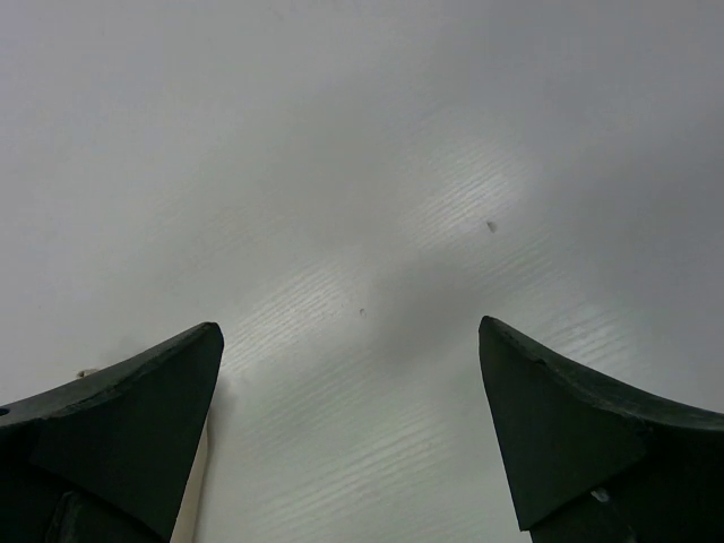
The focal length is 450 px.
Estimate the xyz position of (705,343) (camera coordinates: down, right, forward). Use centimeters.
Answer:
(3.7, 18.6, 24.1)

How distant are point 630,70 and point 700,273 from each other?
0.388 ft

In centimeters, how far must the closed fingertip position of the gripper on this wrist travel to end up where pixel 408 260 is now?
12.6

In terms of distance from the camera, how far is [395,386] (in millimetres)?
270

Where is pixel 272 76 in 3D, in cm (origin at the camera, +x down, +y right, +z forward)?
(-12.5, -5.8, 28.0)

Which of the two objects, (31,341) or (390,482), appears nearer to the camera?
(390,482)

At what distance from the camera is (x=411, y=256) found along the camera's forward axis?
0.267m

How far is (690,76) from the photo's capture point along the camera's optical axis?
24.1 centimetres

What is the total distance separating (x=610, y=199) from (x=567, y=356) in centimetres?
9.2

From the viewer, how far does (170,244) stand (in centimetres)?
29.4

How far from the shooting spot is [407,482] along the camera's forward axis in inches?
10.59

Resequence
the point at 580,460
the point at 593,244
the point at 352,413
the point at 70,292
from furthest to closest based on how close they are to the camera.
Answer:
1. the point at 70,292
2. the point at 352,413
3. the point at 593,244
4. the point at 580,460

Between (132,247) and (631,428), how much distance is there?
306mm

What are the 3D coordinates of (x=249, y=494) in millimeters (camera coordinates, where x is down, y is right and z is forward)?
(142, -74, 286)

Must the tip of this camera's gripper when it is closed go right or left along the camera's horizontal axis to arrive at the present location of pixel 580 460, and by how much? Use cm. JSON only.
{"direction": "right", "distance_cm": 4.5}

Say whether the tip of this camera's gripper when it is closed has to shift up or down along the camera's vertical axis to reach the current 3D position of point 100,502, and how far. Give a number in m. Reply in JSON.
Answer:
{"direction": "down", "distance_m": 0.023}

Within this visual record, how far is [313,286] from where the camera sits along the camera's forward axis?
0.278 metres

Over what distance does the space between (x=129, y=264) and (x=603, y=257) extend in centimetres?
29.6

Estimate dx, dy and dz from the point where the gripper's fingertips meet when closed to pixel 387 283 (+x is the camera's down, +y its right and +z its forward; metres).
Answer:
(-0.014, 0.019, 0.121)

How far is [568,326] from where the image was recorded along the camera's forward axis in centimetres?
25.3

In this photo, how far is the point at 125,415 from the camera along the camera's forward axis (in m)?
0.091

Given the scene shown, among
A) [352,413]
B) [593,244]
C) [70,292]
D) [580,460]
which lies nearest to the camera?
[580,460]

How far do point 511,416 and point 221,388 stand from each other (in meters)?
0.218

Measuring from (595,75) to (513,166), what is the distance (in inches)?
2.65

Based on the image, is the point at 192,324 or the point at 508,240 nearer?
the point at 508,240

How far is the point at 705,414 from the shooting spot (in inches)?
2.95

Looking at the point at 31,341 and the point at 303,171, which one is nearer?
the point at 303,171
